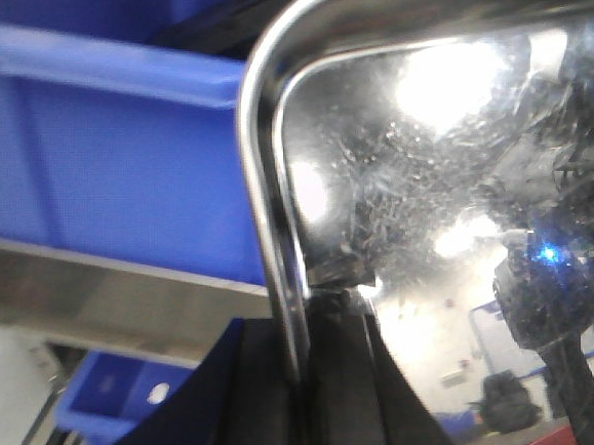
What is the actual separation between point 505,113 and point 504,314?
0.06 metres

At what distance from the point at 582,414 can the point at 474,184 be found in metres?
0.09

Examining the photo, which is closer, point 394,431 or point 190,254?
point 394,431

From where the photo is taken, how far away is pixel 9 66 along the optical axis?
23.6cm

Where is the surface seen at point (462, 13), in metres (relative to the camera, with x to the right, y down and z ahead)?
(0.041, -0.052, 0.123)

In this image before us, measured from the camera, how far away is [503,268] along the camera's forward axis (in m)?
0.14

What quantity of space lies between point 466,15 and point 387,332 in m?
0.09

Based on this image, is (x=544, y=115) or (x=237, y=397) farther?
(x=544, y=115)

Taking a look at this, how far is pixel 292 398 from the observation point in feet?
0.29

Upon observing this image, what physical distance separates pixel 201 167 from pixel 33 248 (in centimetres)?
15.7

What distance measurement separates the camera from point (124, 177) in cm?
31.0

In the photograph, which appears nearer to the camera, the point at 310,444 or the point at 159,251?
the point at 310,444

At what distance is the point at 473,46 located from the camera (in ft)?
0.42

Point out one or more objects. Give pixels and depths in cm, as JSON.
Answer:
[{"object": "silver tray", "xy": [439, 173], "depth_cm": 13.4}, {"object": "blue bin", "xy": [111, 163], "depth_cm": 30.4}]

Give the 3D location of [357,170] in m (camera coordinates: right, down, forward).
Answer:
(0.016, -0.014, 0.132)

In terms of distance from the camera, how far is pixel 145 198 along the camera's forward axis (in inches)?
12.52

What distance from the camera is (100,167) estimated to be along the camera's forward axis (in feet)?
1.01

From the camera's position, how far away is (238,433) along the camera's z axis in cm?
7.8
